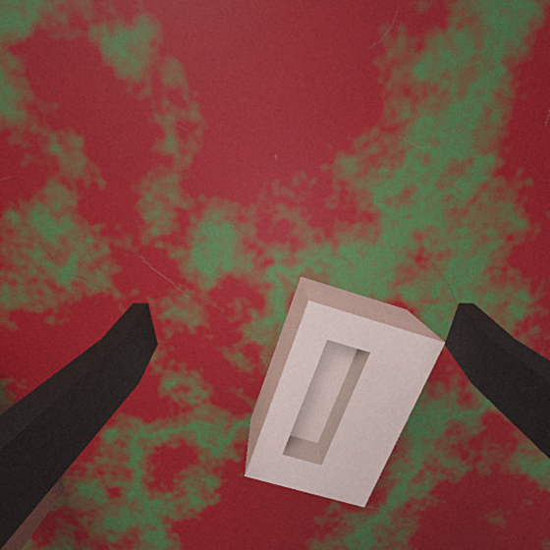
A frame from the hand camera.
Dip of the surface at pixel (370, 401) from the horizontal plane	0°
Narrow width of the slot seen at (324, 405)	2.1 centimeters
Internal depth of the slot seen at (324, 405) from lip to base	1.5 centimeters
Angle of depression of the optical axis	76°
